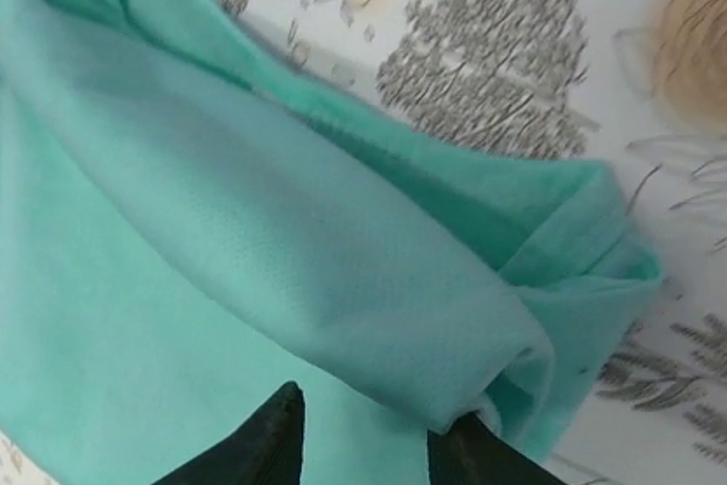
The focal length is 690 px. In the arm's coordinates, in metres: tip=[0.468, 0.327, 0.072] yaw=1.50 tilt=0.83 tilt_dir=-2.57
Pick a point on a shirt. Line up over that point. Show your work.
Shirt: pixel (161, 229)
Going straight down, the gripper lands at: (468, 339)
Offset right in the picture ≈ -0.056 m
Offset up in the picture ≈ 0.032 m
Picture right, in the arm's axes = (cos(yaw), sin(yaw)) = (cos(1.50), sin(1.50)) = (0.071, 0.997)
Picture up, in the arm's axes = (-sin(yaw), cos(yaw)) = (-0.997, 0.071)
Move = offset right * picture right + offset up * picture up = -0.056 * (0.071, 0.997) + 0.032 * (-0.997, 0.071) = (-0.036, -0.054) m
New position = tip + move = (0.468, 0.327) + (-0.036, -0.054) = (0.432, 0.273) m
Length of the move = sqrt((-0.036)^2 + (-0.054)^2) = 0.065 m
Lined up before moving (within 0.02 m)? 0.065 >= 0.02, so no
